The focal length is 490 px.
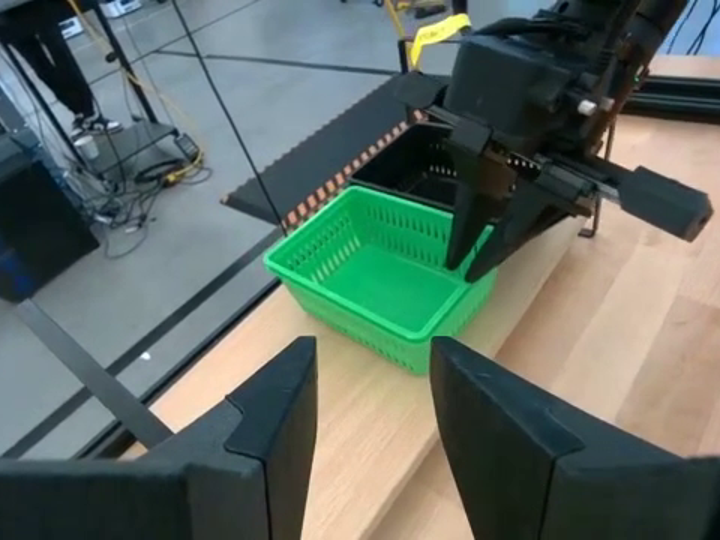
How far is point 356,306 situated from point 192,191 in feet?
8.410

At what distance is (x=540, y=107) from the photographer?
9.24 inches

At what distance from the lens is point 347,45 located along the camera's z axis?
3.966m

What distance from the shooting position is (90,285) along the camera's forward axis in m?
2.172

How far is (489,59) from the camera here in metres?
0.238

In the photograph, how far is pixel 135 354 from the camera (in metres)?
1.782

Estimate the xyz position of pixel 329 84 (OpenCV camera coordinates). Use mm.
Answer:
(-225, -1318, 3457)

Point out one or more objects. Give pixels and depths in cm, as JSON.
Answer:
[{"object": "green basket", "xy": [372, 278], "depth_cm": 42.6}]

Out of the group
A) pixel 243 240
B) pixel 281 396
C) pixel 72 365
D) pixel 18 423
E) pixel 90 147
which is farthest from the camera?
pixel 90 147

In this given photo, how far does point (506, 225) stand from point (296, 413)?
24.6cm

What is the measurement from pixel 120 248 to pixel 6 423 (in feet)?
3.232

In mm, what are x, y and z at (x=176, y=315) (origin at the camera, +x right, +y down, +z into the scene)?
(-741, 184, 1910)

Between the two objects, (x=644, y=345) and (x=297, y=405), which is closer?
(x=297, y=405)

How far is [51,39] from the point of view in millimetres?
2410

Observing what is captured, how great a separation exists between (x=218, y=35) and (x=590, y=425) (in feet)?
17.968

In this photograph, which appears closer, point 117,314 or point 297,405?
point 297,405

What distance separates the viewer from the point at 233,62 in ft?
13.991

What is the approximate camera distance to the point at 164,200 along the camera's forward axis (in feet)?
8.698
